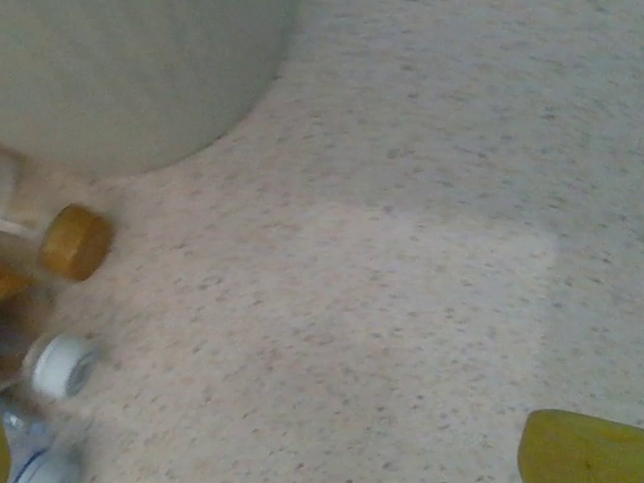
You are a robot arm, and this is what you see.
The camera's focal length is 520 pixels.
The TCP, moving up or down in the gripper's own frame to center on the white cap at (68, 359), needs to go 0.086 meters down.
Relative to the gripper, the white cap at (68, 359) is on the left.
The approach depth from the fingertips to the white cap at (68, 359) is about 0.129 meters.
